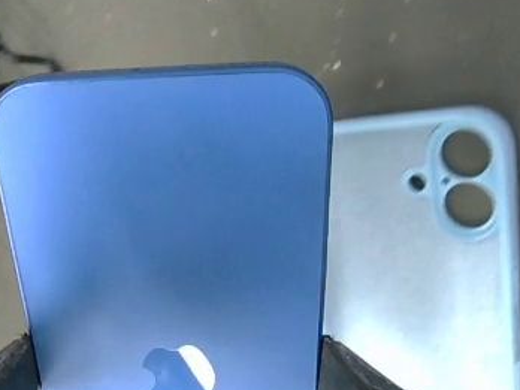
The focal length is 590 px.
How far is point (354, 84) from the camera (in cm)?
21.0
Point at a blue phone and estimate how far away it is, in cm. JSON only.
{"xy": [165, 192], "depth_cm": 12.3}
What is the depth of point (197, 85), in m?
0.114
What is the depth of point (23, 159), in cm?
12.1
